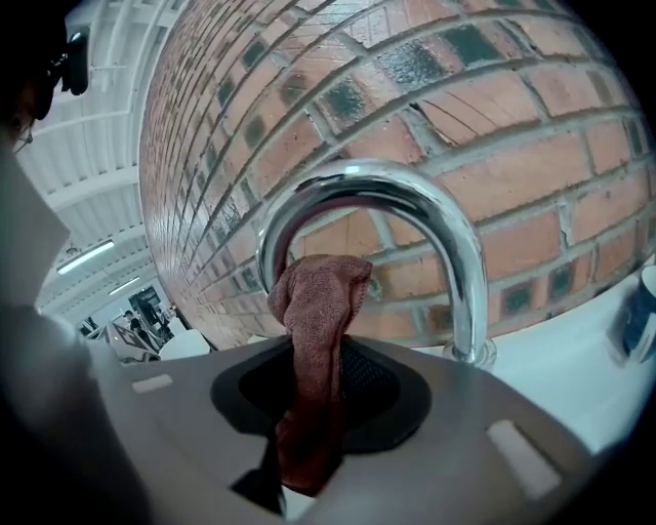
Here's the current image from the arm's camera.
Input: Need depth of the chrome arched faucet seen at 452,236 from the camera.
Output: 56 millimetres
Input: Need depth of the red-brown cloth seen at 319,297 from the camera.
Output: 90 millimetres
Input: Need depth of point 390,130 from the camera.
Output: 104 millimetres
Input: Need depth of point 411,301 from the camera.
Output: 159 millimetres
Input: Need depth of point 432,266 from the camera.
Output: 135 millimetres
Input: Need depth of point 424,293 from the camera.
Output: 149 millimetres
